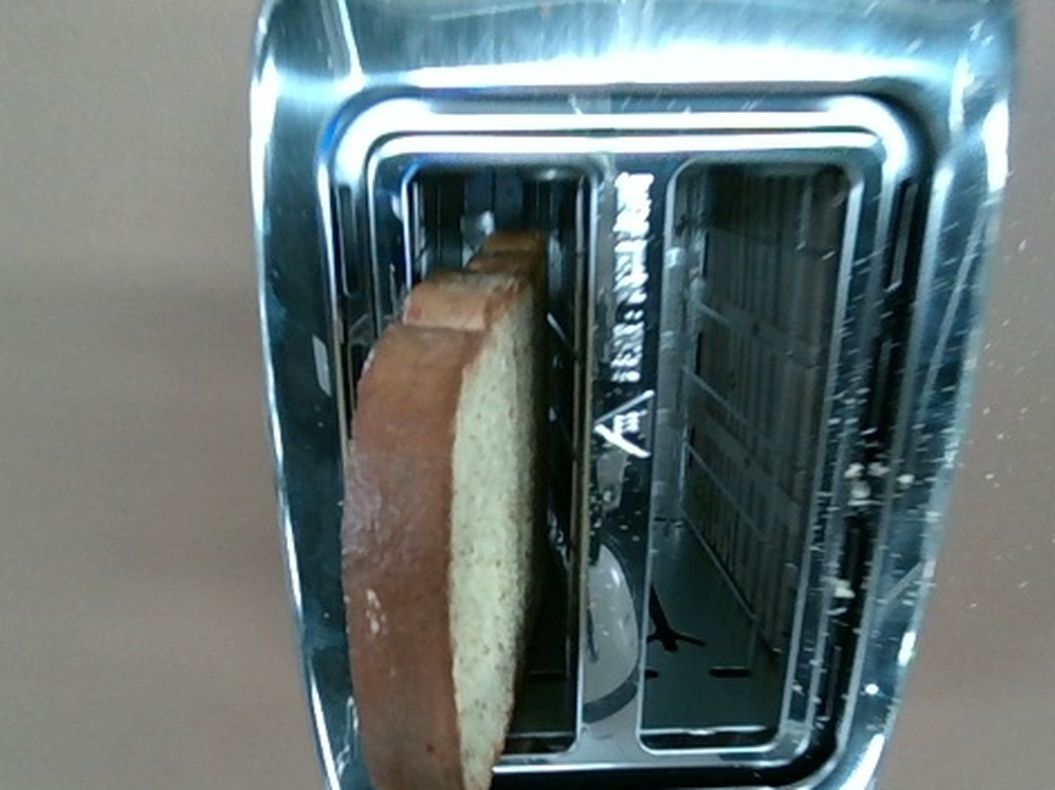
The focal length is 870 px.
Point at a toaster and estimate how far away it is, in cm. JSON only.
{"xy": [755, 158], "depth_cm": 16.8}
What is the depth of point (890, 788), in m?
0.45
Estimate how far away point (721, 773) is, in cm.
22.4
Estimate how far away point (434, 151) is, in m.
0.16
